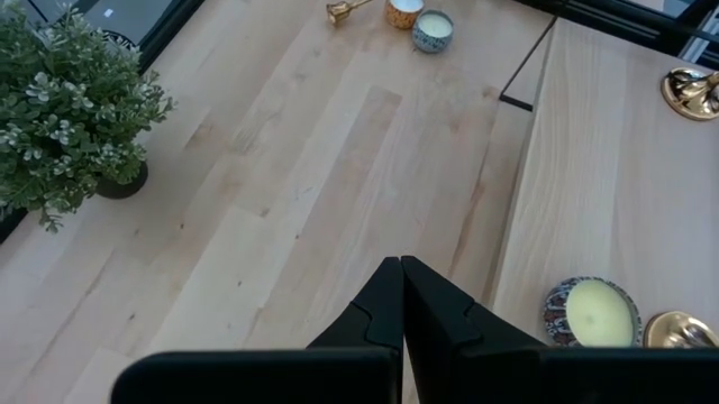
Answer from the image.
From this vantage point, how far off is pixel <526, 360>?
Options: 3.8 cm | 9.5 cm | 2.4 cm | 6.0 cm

3.8 cm

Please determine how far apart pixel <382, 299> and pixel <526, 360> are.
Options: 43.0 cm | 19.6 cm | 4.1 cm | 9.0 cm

4.1 cm

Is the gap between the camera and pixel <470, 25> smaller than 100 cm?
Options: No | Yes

Yes

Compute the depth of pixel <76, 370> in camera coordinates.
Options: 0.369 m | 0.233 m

0.369 m

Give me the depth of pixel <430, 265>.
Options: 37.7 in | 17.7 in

17.7 in

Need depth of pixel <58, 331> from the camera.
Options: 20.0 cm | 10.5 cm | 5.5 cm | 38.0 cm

38.0 cm

